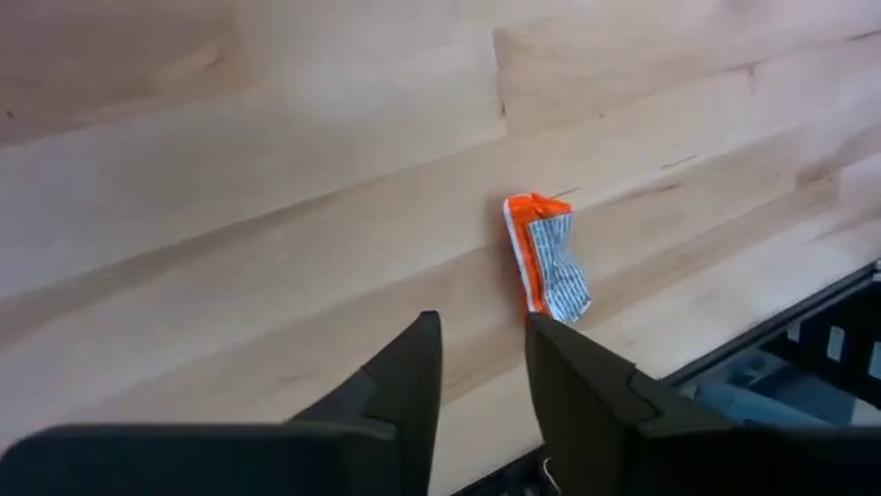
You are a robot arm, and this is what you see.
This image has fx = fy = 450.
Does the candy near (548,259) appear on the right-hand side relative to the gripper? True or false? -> True.
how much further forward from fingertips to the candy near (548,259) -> 3.7 inches.
